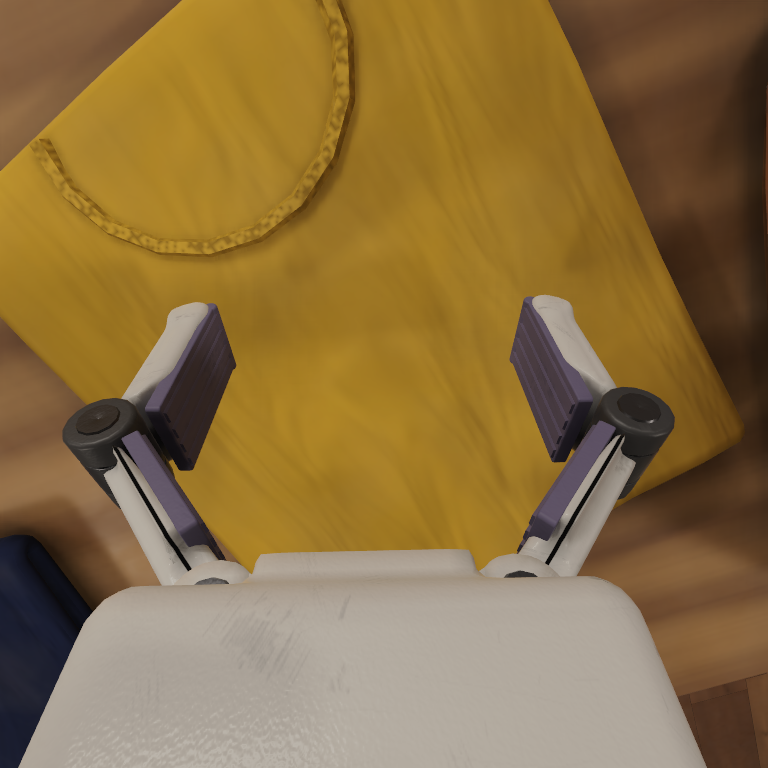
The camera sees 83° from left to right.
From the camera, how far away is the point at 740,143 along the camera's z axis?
0.560 ft

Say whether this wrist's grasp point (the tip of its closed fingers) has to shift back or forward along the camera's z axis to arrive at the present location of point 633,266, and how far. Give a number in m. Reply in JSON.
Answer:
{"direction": "forward", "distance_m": 0.026}

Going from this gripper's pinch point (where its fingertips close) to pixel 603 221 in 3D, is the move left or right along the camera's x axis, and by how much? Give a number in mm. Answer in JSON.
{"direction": "right", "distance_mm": 84}

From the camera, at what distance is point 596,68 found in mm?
163

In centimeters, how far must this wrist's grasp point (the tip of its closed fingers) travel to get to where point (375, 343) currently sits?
3.3

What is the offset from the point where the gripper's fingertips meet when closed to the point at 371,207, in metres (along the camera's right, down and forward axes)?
(-0.001, -0.048, 0.019)

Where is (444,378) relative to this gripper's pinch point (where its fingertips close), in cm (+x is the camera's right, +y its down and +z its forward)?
(2.8, 1.3, 3.7)

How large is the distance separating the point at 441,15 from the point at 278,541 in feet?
0.69

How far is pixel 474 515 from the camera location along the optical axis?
0.634 ft

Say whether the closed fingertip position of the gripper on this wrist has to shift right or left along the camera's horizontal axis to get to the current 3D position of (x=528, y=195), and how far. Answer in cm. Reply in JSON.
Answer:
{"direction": "right", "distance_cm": 5.6}

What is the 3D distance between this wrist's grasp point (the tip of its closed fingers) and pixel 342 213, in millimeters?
51

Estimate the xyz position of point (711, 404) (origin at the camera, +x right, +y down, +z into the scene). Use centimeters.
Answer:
(13.6, 0.9, 17.9)

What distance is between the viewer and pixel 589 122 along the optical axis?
148 mm

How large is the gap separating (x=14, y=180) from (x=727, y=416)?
289mm

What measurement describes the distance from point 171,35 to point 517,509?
218 mm

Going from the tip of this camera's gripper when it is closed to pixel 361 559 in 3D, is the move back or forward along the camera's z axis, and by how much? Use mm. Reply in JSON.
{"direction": "back", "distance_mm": 73}

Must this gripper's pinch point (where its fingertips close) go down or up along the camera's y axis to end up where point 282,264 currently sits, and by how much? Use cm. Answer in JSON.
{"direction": "up", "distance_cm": 2.9}

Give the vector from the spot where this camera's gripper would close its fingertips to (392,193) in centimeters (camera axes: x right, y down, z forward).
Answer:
(0.7, -5.2, 1.7)

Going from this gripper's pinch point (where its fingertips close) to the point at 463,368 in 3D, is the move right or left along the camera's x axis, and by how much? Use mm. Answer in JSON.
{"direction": "right", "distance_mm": 36}

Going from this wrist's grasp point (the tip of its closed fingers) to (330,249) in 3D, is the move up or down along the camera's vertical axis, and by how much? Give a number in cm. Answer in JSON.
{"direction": "up", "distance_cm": 3.4}
